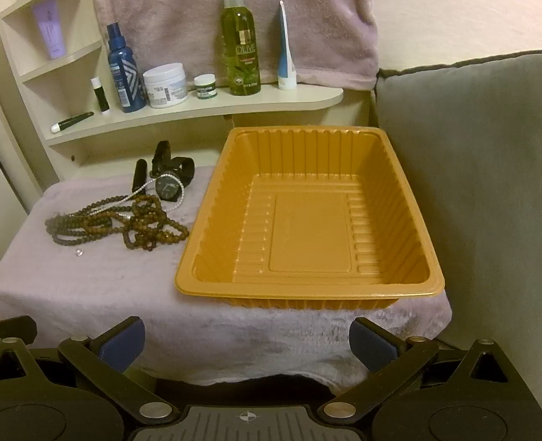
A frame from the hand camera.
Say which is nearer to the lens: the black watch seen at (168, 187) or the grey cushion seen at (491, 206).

The grey cushion is in front.

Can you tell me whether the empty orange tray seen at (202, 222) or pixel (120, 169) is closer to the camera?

It's the empty orange tray seen at (202, 222).

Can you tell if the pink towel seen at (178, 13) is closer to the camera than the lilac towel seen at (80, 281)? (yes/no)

No

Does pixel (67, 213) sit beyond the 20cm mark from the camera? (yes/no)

Yes

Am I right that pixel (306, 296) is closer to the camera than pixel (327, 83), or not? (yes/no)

Yes

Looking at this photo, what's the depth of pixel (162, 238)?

Somewhere near 34.6cm.

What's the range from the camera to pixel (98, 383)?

The camera is 5.8cm from pixel (98, 383).

